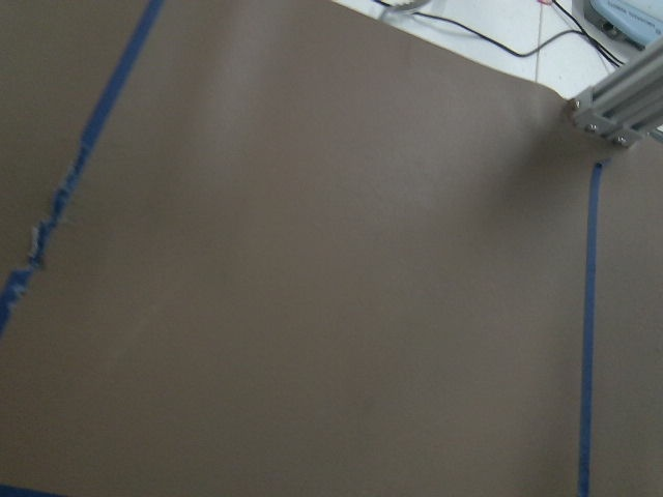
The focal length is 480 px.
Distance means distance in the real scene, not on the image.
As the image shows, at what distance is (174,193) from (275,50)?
0.143 meters

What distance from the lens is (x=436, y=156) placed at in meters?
0.389

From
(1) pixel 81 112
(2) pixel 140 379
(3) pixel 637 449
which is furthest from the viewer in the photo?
(3) pixel 637 449

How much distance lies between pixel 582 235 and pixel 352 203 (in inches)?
8.25

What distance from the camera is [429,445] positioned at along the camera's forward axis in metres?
0.318

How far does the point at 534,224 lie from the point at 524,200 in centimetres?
2.2

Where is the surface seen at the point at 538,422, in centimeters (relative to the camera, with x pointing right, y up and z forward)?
(14.9, -12.4, 34.8)

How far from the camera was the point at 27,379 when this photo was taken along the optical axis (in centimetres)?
26.0

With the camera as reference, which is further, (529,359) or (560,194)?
(560,194)

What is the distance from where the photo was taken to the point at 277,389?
0.299 meters

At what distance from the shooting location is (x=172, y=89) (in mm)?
335

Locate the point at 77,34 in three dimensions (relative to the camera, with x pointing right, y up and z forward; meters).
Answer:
(-0.173, 0.147, 0.326)

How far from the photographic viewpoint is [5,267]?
273mm

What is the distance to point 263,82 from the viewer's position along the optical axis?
360mm

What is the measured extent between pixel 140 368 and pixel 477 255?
0.823 ft

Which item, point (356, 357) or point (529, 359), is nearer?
point (356, 357)

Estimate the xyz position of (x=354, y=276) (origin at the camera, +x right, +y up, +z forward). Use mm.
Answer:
(16, -18, 337)

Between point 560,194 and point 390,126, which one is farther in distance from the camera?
point 560,194

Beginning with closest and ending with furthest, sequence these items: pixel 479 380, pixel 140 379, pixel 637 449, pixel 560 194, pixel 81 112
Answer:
pixel 140 379 → pixel 81 112 → pixel 479 380 → pixel 637 449 → pixel 560 194

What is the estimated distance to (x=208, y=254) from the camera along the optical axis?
310 millimetres

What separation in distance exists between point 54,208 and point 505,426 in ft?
1.079

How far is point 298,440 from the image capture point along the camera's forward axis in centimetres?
29.5

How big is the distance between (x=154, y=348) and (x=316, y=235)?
12.7 cm
